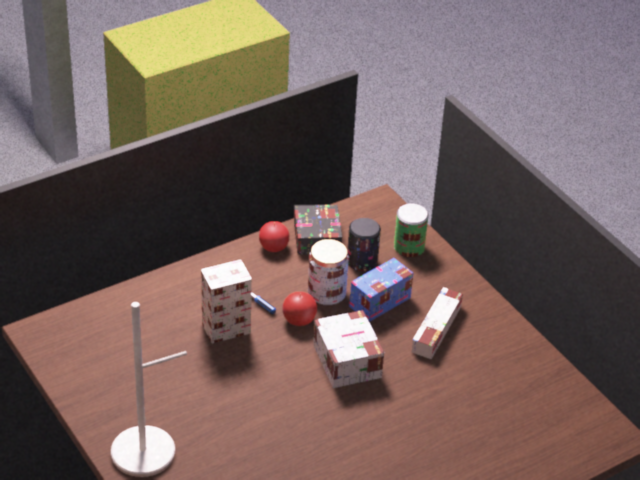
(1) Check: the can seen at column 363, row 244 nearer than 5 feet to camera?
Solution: nope
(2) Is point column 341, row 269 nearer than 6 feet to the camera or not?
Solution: nope
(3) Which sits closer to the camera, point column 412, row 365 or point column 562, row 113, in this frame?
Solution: point column 412, row 365
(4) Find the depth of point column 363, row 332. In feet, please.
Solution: 10.9
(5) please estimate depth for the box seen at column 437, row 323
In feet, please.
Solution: 11.2
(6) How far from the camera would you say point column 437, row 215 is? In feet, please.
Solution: 13.2
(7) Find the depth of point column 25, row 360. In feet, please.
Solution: 10.9
